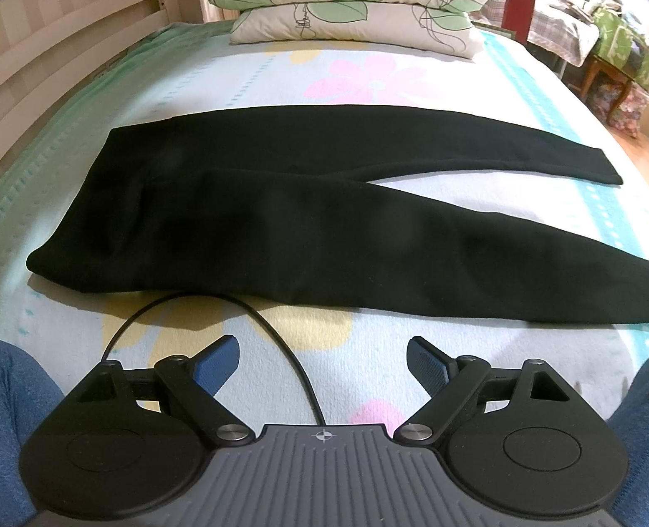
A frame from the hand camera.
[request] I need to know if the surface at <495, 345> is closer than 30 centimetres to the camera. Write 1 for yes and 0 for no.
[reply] 1
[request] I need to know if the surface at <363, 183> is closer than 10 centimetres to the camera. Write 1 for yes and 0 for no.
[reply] 0
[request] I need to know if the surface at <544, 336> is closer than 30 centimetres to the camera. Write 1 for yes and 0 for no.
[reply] 1
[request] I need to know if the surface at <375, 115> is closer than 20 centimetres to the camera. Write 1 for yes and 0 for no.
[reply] 0
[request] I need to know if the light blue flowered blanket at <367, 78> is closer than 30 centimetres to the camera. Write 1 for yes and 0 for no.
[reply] 0
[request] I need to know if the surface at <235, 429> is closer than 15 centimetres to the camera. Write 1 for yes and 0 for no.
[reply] 1
